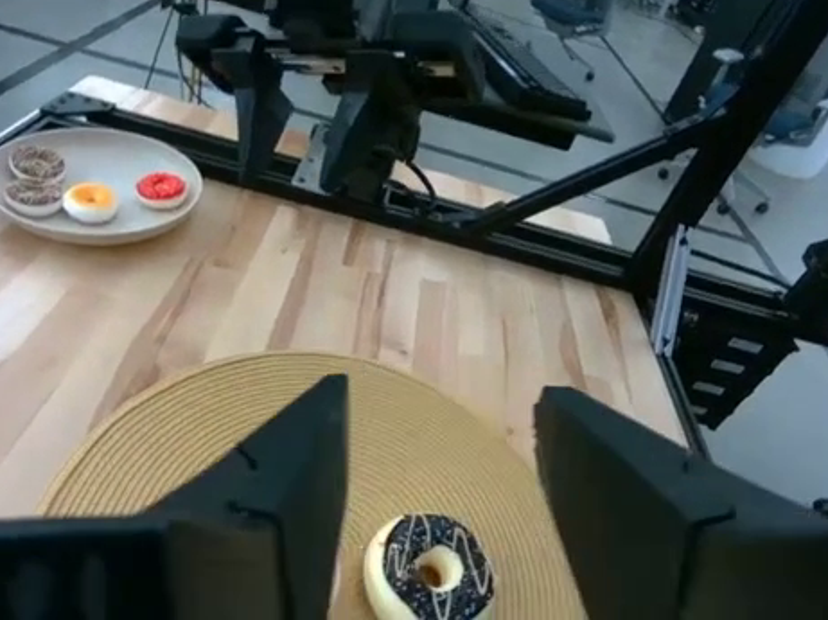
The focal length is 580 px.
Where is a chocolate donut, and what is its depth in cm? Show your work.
Pixel: (430, 577)
Edge pixels: (365, 566), (489, 566)
Size in pixels = 489 - 365 = 124 px
Real size: about 7.9 cm
Depth = focal length * real size / size in pixels = 580 * 7.9 / 124 = 37.0 cm
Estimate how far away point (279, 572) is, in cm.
6.1
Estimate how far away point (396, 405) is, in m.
0.488
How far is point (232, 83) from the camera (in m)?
0.352
